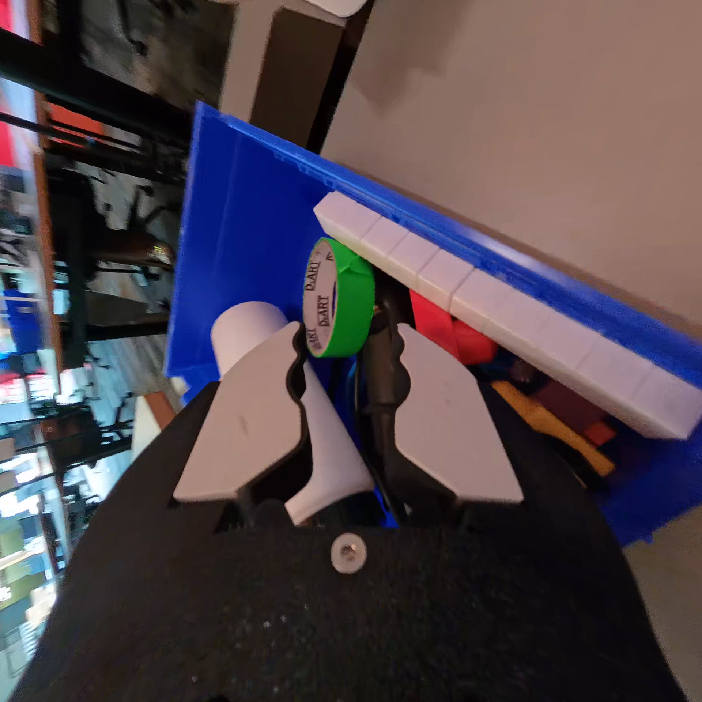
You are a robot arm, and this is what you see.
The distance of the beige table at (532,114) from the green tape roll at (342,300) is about 142 millimeters.
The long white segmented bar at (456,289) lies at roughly 143 millimeters from the camera.
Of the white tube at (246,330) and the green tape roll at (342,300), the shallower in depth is the green tape roll.
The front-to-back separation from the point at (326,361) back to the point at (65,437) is 2194 millimeters.
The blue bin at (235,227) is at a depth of 226 millimeters.
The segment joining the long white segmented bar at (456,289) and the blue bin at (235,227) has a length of 175 millimeters.
